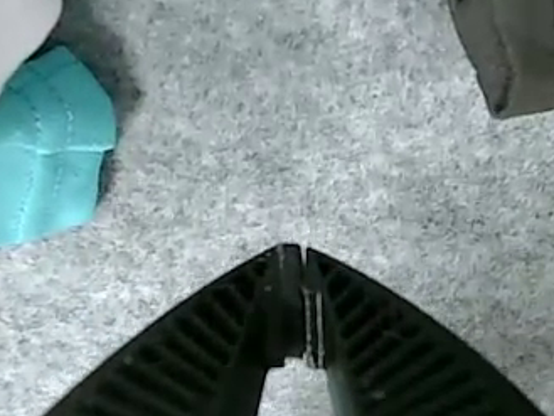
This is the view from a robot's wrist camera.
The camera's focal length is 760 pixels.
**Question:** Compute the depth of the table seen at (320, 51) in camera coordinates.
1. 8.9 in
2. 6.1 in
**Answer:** 2.

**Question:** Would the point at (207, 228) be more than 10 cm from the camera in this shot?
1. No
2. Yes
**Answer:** 2.

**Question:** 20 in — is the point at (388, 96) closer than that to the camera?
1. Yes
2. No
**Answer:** 1.

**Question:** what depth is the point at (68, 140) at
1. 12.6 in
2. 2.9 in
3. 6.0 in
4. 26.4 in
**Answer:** 3.

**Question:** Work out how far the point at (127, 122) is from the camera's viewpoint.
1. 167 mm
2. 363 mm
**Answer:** 1.

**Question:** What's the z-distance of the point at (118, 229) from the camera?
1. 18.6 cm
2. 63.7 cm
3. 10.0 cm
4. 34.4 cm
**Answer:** 1.

